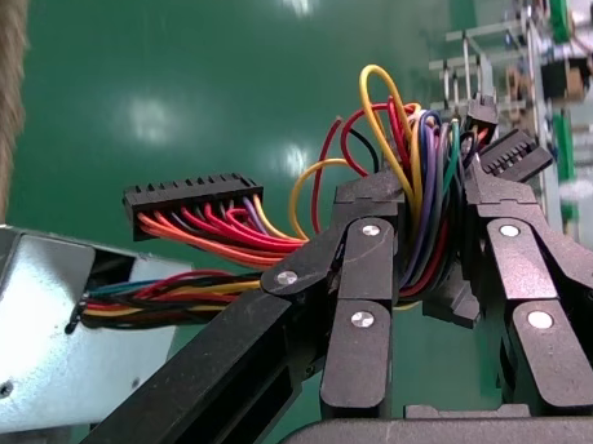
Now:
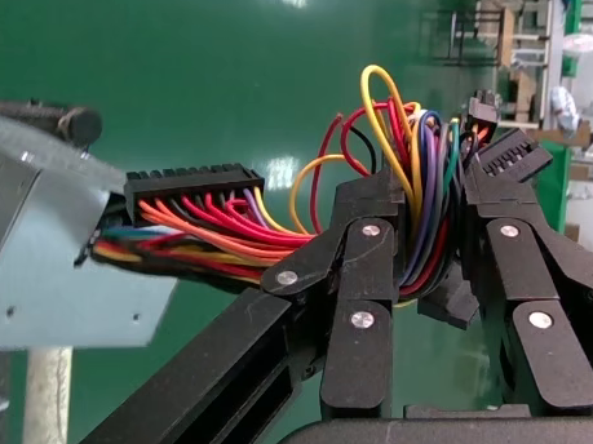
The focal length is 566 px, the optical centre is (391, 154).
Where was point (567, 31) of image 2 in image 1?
[562, 179]
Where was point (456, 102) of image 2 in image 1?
hidden
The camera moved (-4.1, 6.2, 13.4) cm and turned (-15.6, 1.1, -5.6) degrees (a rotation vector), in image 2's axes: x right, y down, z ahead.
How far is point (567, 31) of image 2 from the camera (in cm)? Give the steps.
Match in image 1: (562, 179)
Lens distortion: small
With the camera's turn undone = (562, 179) rotated by (15.6, -1.1, 5.6) degrees = (558, 40)
Shift in x = 558 - 567 = -9 px, too small to triangulate
Depth: about 464.9 cm
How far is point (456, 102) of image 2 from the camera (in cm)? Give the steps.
Match in image 1: hidden, so can't triangulate
Depth: about 421.8 cm
